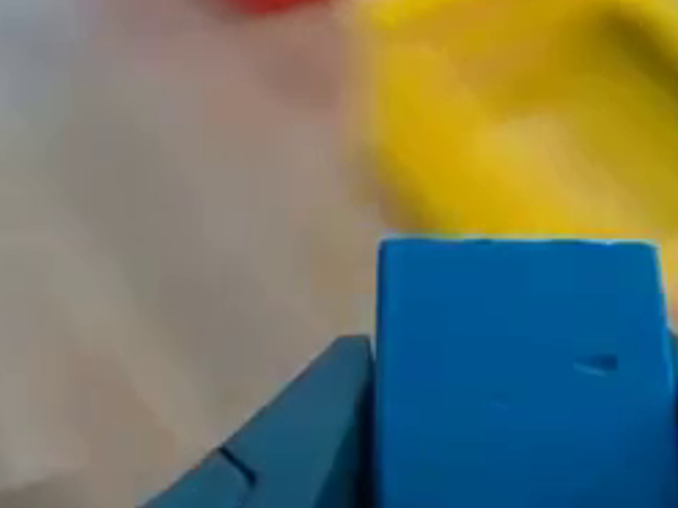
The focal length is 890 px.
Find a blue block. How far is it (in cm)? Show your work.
Location: (528, 473)
Edge pixels: (374, 406), (676, 406)
Apparent span = 676 − 374 = 302 px
Real span ≈ 2.9 cm
Distance = focal length × real span / apparent span = 890 × 2.9 / 302 = 8.5 cm
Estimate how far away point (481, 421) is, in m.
0.08
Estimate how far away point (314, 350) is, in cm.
24.7
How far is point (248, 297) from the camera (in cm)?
25.0
